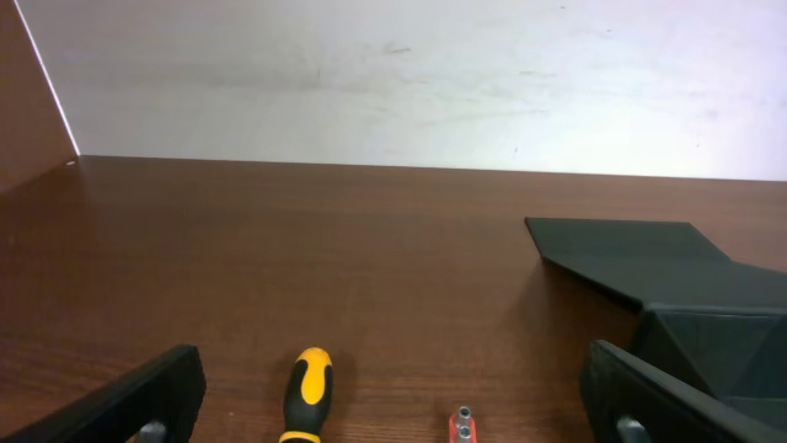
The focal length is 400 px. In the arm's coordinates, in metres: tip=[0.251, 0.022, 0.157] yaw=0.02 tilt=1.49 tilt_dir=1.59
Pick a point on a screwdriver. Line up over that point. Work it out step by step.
Screwdriver: pixel (308, 388)
Going straight down, the gripper lands: below the image
Gap right in the image: about -0.050 m
Gap up in the image: about 0.096 m
Image right, in the arm's axes = (cos(yaw), sin(yaw)) = (cos(0.02), sin(0.02)) = (1.000, 0.020)
Image up, in the arm's axes = (-sin(yaw), cos(yaw)) = (-0.020, 1.000)
Move = gap right * image right + gap up * image up = -0.050 * (1.000, 0.020) + 0.096 * (-0.020, 1.000) = (-0.052, 0.095) m
Target = tip + move = (0.251, 0.022) + (-0.052, 0.095) = (0.199, 0.117) m
Length of the move = sqrt((-0.052)^2 + 0.095^2) = 0.108 m
Already lined up (within 0.02 m)? 0.108 >= 0.02, so no
